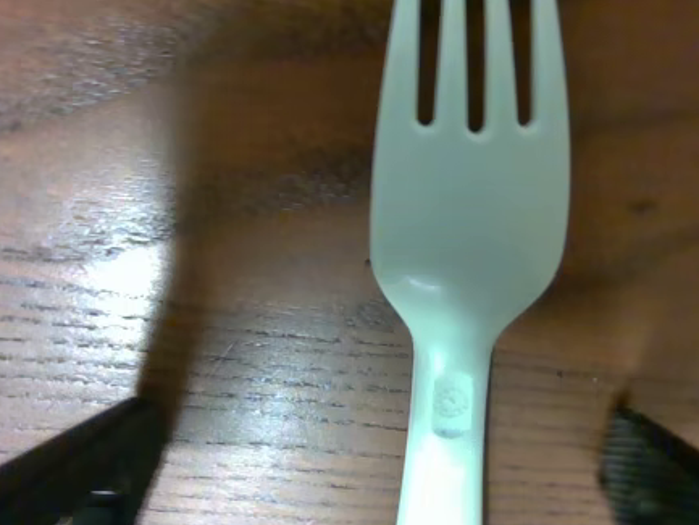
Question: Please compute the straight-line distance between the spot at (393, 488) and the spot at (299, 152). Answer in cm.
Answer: about 6.8 centimetres

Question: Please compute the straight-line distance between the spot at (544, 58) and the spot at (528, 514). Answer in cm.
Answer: about 8.7 centimetres

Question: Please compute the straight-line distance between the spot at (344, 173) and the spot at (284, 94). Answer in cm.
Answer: about 1.4 centimetres

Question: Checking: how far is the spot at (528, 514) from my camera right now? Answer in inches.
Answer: about 4.1 inches

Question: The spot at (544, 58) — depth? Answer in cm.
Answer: about 6.5 centimetres

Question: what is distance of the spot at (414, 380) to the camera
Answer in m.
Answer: about 0.091 metres

